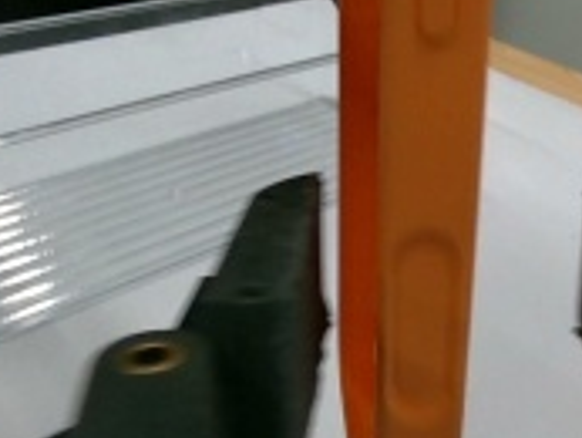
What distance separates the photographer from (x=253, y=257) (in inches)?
3.32

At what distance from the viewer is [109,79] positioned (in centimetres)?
45.4

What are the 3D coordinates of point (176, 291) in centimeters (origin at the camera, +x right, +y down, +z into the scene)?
(-4.2, 2.7, 28.5)

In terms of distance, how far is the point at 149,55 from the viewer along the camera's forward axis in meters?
0.488

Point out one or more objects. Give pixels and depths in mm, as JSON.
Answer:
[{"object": "case", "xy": [422, 122], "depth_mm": 62}]

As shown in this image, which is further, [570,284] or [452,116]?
[570,284]

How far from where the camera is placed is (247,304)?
0.075 metres

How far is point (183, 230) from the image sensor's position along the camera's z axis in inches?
12.48

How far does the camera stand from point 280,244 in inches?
3.45

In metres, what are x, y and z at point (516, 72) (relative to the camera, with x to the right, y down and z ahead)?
(0.163, -0.106, 0.508)

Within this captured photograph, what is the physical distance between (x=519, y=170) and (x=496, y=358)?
0.142m

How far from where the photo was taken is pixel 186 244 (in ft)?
1.015

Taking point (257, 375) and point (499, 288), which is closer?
point (257, 375)

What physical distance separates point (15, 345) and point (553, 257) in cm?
20.8

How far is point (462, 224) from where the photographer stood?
0.264ft

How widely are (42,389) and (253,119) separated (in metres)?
0.202

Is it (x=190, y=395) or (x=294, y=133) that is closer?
(x=190, y=395)
